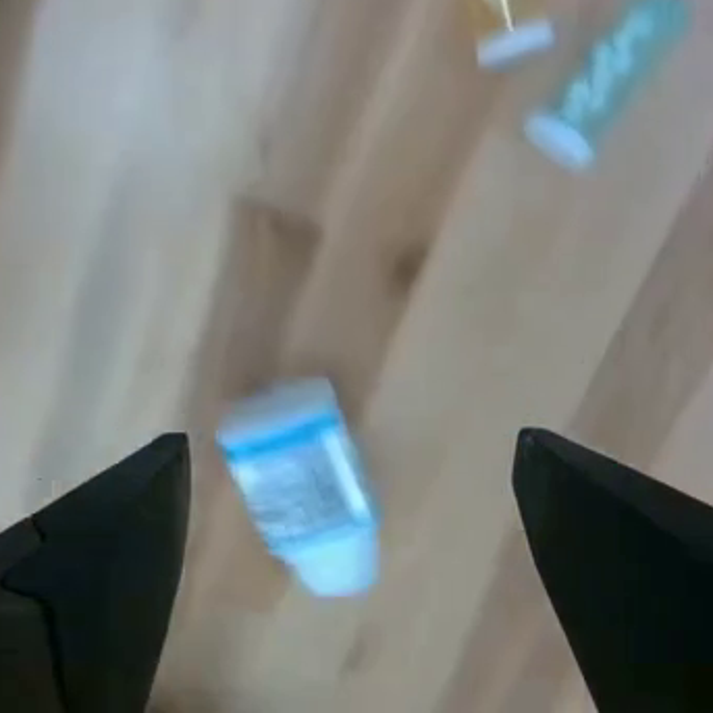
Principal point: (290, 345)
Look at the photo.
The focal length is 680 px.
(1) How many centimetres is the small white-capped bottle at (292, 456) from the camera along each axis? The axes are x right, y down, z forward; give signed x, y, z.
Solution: 0.0, 4.3, 26.4
